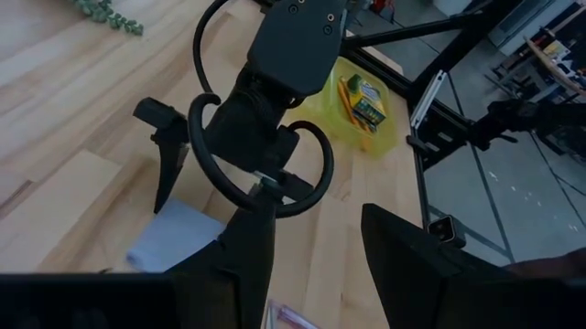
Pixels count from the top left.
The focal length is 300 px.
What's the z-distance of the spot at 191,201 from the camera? 0.327 m.
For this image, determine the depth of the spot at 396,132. 0.644 m.
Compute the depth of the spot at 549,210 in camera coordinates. 3.338 m.
